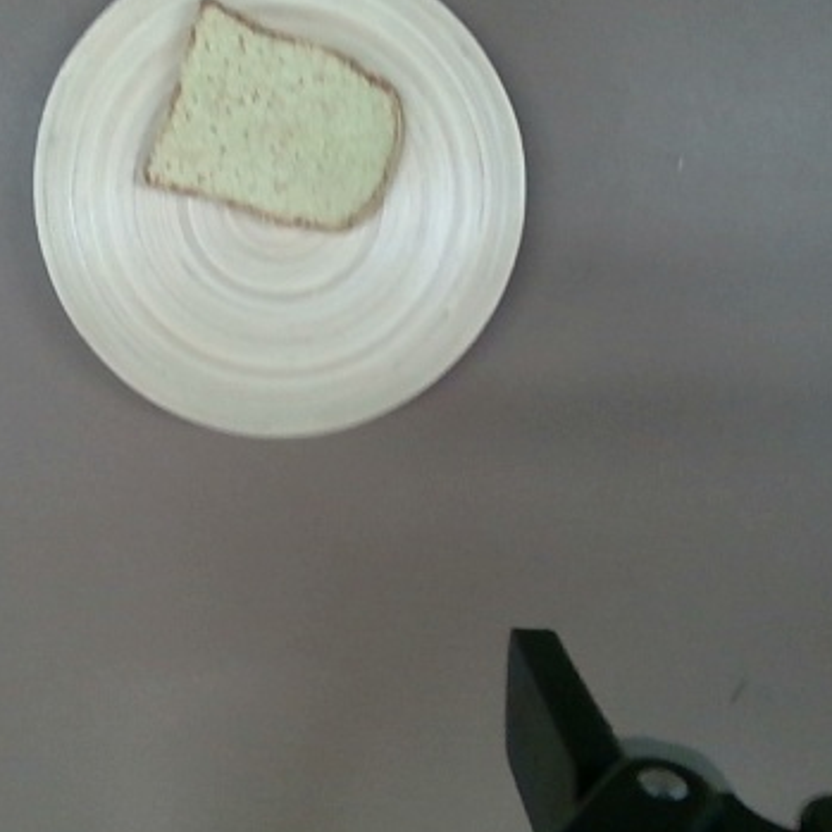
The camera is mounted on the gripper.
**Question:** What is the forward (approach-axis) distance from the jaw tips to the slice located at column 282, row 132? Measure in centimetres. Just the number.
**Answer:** 41.5

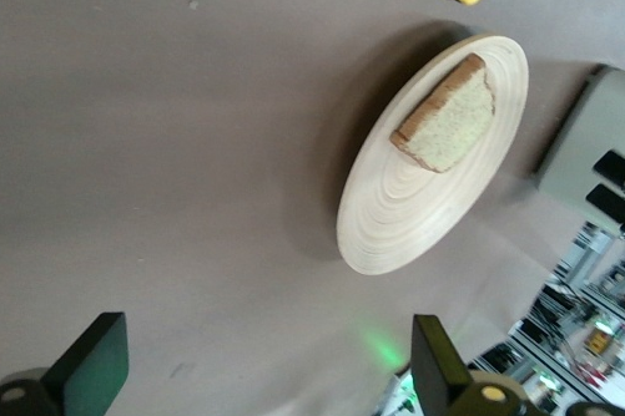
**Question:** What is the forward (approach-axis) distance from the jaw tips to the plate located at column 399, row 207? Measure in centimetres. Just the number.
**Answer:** 40.8

